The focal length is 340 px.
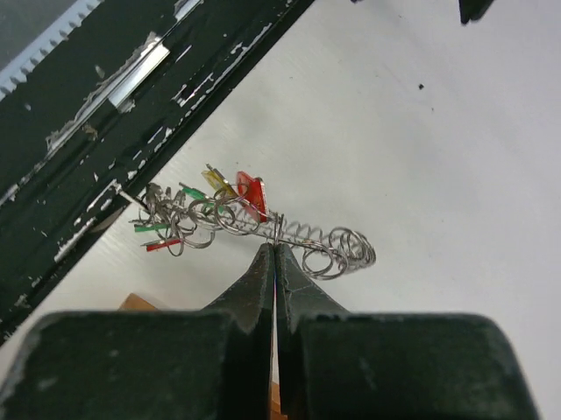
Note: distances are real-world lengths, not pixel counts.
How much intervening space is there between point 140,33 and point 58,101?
0.091 m

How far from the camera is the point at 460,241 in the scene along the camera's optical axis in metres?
0.403

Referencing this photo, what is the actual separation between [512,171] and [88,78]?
18.73 inches

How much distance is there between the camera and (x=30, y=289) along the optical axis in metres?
0.278

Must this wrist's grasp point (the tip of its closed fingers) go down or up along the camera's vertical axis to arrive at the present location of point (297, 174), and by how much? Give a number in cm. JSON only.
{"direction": "up", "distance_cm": 5.4}

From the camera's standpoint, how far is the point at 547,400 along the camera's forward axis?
445 mm

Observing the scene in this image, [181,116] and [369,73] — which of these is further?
[369,73]

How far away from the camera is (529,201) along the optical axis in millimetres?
432

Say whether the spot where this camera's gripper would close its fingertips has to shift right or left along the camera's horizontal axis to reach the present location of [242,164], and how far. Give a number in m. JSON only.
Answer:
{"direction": "left", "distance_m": 0.035}

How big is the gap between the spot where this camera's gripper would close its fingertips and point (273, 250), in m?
0.018

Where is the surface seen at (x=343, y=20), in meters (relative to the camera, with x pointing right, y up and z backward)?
(0.066, 0.200, -0.356)

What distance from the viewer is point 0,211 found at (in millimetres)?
270

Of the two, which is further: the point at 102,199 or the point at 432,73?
the point at 432,73

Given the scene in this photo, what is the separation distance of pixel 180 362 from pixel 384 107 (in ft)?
1.257

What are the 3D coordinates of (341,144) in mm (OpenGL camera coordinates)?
(64, 69, -357)

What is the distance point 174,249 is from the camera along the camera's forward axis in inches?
12.30

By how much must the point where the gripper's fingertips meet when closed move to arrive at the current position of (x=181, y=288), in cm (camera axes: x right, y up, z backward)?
(-9.0, -5.4, -16.5)

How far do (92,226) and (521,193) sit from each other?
0.486 metres

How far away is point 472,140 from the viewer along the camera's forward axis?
405mm

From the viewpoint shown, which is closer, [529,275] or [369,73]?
[369,73]

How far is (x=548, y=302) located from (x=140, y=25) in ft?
1.874

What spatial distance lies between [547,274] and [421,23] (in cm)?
35.7

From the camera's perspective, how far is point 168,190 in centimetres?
30.3

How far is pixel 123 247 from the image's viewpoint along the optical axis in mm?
300

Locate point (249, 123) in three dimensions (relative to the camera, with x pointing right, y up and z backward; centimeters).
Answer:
(-3.0, 8.4, -33.0)

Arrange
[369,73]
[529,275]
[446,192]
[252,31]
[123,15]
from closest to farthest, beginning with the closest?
[123,15], [252,31], [369,73], [446,192], [529,275]

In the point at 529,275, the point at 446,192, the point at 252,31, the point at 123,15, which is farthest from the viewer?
the point at 529,275
